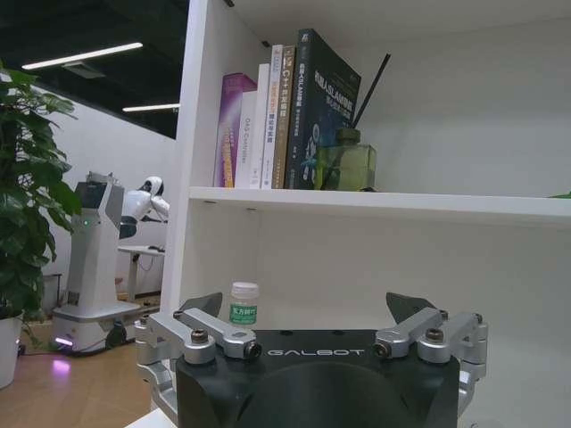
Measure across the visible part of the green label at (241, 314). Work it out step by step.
Real size ≈ 3.8 cm
Endpoints: (230, 313), (256, 316)
Size in pixels = sqrt((256 - 230)^2 + (316 - 313)^2) = 26 px
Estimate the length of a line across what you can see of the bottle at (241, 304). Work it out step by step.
Real size ≈ 4.0 cm
Endpoints: (230, 303), (257, 306)
Size in pixels = sqrt((257 - 230)^2 + (306 - 303)^2) = 27 px
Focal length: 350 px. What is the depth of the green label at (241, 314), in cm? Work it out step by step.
Depth = focal length * real size / size in pixels = 350 * 3.8 / 26 = 51.2 cm
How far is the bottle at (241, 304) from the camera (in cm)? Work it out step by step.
Depth = focal length * real size / size in pixels = 350 * 4.0 / 27 = 51.9 cm
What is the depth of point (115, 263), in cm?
265.6
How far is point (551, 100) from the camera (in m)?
0.561
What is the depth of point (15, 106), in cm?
195.2
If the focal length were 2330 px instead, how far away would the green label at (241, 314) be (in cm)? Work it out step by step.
Depth = focal length * real size / size in pixels = 2330 * 3.8 / 26 = 340.5 cm
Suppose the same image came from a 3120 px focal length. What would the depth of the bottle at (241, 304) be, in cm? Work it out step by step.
Depth = focal length * real size / size in pixels = 3120 * 4.0 / 27 = 462.2 cm
